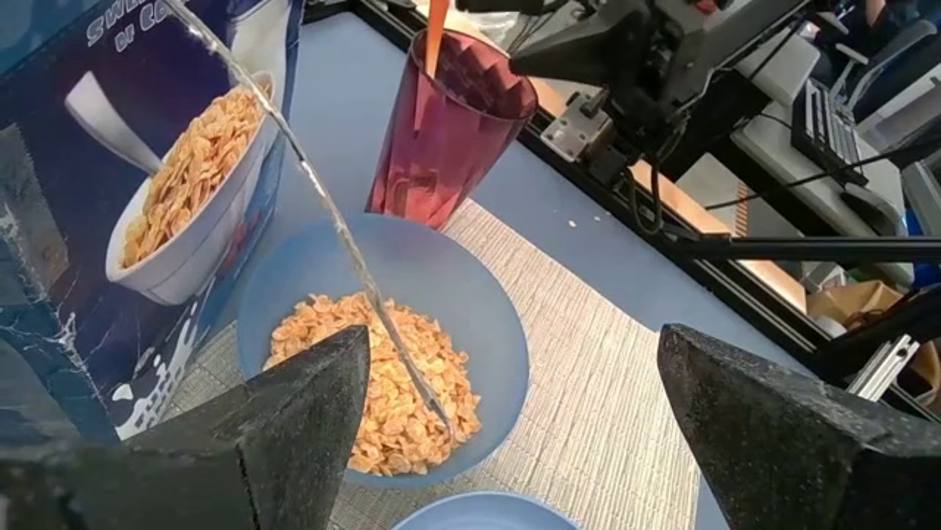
Distance of the blue bowl at <430, 274> from the gripper fingertips? No need to be exact.
Answer: 24 cm
